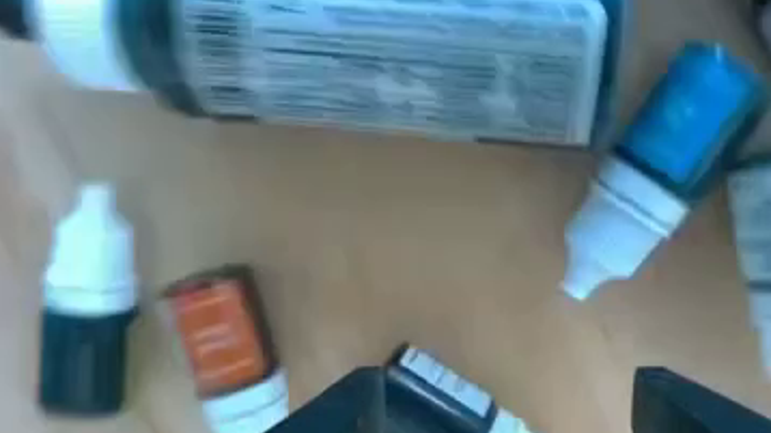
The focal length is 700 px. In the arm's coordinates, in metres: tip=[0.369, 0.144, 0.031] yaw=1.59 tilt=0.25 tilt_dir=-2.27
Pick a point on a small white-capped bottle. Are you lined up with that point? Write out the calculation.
Small white-capped bottle: at (453, 429)
Going straight down, the gripper lands at: (544, 343)
Offset right in the picture ≈ -0.016 m
Offset up in the picture ≈ -0.015 m
Picture right, in the arm's axes = (cos(yaw), sin(yaw)) = (cos(1.59), sin(1.59)) = (-0.019, 1.000)
Picture up, in the arm's axes = (-sin(yaw), cos(yaw)) = (-1.000, -0.019)
Move = offset right × picture right + offset up × picture up = -0.016 × (-0.019, 1.000) + (-0.015) × (-1.000, -0.019) = (0.015, -0.016) m
Target = tip + move = (0.369, 0.144) + (0.015, -0.016) = (0.384, 0.128) m
Distance to move = √(0.015² + (-0.016)²) = 0.022 m
Lined up (within 0.02 m)? 0.022 ≥ 0.02, so no
